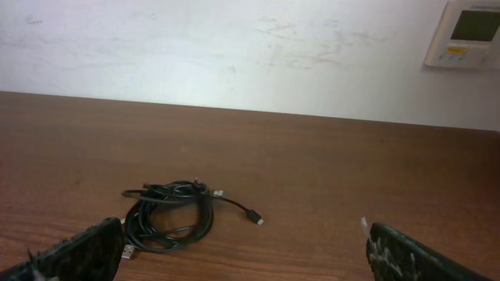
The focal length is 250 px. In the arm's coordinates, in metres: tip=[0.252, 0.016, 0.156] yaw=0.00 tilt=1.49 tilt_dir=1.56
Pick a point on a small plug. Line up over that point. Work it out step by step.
Small plug: at (254, 217)
Where the gripper would land: below the image
Offset right in the image: about 0.015 m
Offset up in the image: about 0.165 m
Image right, in the arm's axes = (cos(yaw), sin(yaw)) = (cos(0.00), sin(0.00)) = (1.000, 0.000)
Image up, in the arm's axes = (-sin(yaw), cos(yaw)) = (0.000, 1.000)
Move = offset right * image right + offset up * image up = 0.015 * (1.000, 0.000) + 0.165 * (0.000, 1.000) = (0.015, 0.165) m
New position = tip + move = (0.252, 0.016) + (0.015, 0.165) = (0.267, 0.181) m
Distance to move = sqrt(0.015^2 + 0.165^2) = 0.166 m
Lined up before the move (within 0.02 m)? 0.166 >= 0.02, so no
